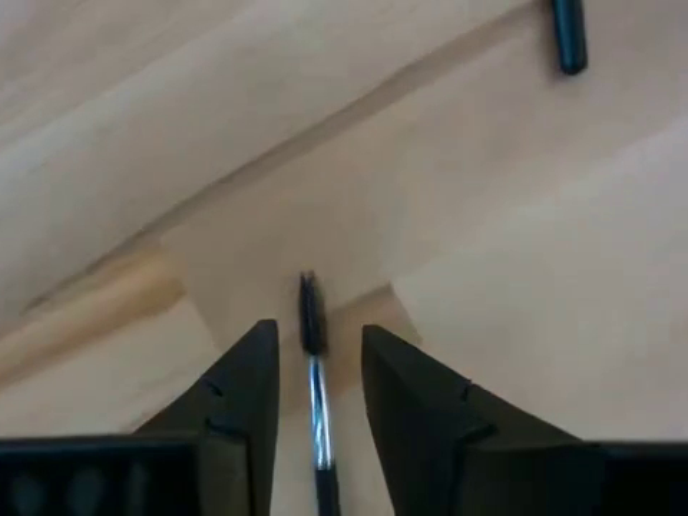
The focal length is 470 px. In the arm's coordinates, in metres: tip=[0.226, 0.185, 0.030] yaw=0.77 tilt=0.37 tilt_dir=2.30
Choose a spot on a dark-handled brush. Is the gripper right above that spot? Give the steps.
Dark-handled brush: pixel (313, 337)
Spot straight below the gripper: (318, 331)
Error right in the picture ~ -0.002 m
Error up in the picture ~ -0.002 m
Picture right, in the arm's axes = (cos(yaw), sin(yaw)) = (cos(0.77), sin(0.77)) = (0.718, 0.696)
Picture up, in the arm's axes = (-sin(yaw), cos(yaw)) = (-0.696, 0.718)
Move = error right * picture right + error up * picture up = -0.002 * (0.718, 0.696) + (-0.002) * (-0.696, 0.718) = (0.000, -0.003) m
Target = tip + move = (0.226, 0.185) + (0.000, -0.003) = (0.226, 0.182) m
Length of the move = sqrt(0.000**2 + (-0.003)**2) = 0.003 m
Lined up (within 0.02 m)? 0.003 < 0.02, so yes
